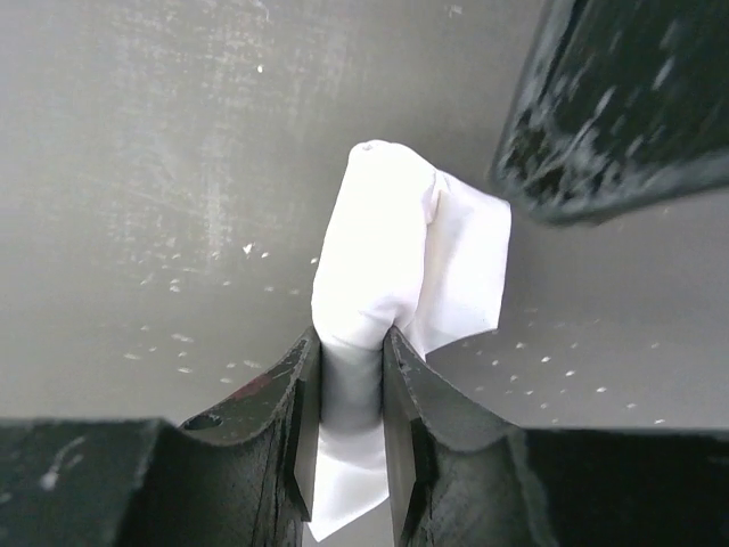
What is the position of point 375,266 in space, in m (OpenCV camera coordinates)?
(0.003, -0.003, 0.126)

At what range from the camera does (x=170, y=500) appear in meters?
0.032

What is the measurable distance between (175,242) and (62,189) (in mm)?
38

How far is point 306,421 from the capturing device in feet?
0.270

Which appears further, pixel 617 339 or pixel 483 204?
pixel 617 339

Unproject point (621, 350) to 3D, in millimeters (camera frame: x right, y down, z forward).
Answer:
(96, 27, 165)

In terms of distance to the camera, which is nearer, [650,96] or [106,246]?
[650,96]

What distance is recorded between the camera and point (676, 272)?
0.510 ft

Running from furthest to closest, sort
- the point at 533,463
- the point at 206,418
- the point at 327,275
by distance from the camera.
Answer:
the point at 327,275, the point at 206,418, the point at 533,463

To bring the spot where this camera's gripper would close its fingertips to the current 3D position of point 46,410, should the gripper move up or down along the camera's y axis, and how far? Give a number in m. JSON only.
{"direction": "down", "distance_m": 0.029}

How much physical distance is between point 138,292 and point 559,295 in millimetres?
146

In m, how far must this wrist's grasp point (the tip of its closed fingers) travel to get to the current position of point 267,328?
0.031

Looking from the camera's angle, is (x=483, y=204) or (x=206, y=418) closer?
(x=206, y=418)

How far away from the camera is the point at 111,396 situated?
0.163m

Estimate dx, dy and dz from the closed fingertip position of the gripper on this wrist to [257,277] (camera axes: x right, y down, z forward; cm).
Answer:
(-3.2, -2.0, 0.2)

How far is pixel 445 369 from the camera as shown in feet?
0.540

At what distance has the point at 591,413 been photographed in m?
0.173

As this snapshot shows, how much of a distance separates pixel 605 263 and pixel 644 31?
0.126 meters

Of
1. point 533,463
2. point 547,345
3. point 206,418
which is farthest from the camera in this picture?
point 547,345

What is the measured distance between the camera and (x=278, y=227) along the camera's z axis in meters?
0.145

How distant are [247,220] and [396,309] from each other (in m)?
0.056

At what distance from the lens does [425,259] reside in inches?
5.46

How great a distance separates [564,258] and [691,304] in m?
0.053

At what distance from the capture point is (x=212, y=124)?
135 millimetres

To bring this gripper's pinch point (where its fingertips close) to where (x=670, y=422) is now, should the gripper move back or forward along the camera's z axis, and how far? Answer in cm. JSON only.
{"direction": "forward", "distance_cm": 2.7}

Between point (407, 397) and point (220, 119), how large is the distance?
0.099 metres

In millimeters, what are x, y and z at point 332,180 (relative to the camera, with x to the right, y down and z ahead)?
(-10, -31, 141)
